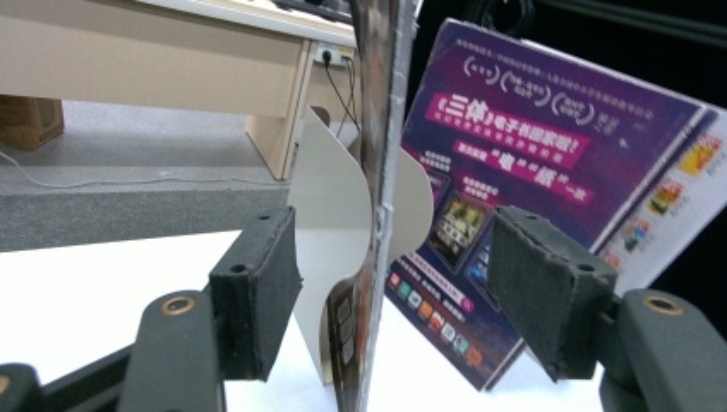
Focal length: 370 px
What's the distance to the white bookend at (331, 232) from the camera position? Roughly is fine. 26 centimetres
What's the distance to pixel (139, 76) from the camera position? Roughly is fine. 127 centimetres
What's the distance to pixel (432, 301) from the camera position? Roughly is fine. 35 centimetres
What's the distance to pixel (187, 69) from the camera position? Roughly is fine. 133 centimetres
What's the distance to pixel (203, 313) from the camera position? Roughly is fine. 6 centimetres
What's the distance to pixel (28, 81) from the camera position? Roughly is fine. 113 centimetres
